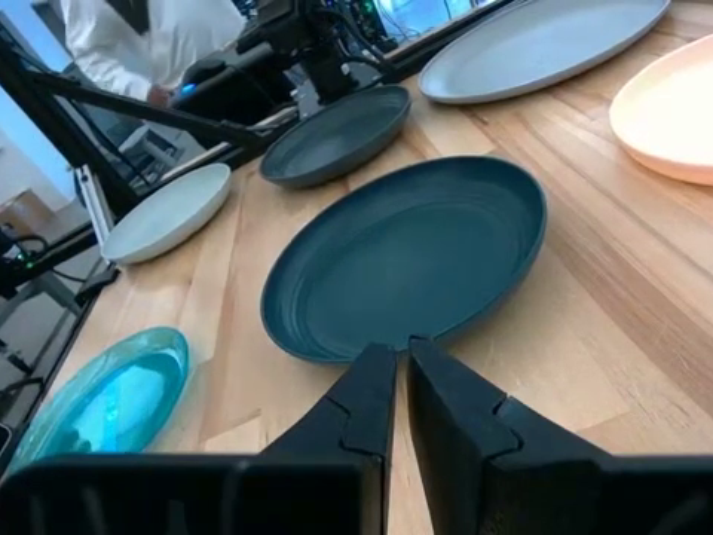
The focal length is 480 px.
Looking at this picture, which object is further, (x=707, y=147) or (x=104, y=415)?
(x=104, y=415)

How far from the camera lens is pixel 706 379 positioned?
7.95 inches

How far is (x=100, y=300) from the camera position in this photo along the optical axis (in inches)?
22.85

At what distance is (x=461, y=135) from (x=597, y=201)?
0.629 feet

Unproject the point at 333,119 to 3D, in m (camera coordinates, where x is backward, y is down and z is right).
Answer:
(-0.642, -0.197, -0.030)

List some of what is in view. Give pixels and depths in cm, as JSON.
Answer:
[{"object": "dark teal plate", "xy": [400, 256], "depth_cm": 35.3}]

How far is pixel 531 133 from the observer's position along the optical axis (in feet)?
1.380

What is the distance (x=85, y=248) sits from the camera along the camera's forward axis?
783 millimetres

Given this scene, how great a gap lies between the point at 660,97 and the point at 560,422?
296 millimetres

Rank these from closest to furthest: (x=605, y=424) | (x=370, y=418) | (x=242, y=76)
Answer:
(x=370, y=418), (x=605, y=424), (x=242, y=76)

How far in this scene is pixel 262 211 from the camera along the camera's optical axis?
1.849 feet

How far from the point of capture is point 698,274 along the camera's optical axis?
244mm

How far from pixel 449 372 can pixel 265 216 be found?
487mm

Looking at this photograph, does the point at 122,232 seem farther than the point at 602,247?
Yes

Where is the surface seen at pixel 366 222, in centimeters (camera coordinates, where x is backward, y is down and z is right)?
(-40.4, -3.8, 0.8)

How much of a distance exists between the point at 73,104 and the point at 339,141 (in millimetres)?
438

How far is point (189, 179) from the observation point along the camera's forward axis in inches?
28.28

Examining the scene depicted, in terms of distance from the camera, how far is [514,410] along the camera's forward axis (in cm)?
7.0
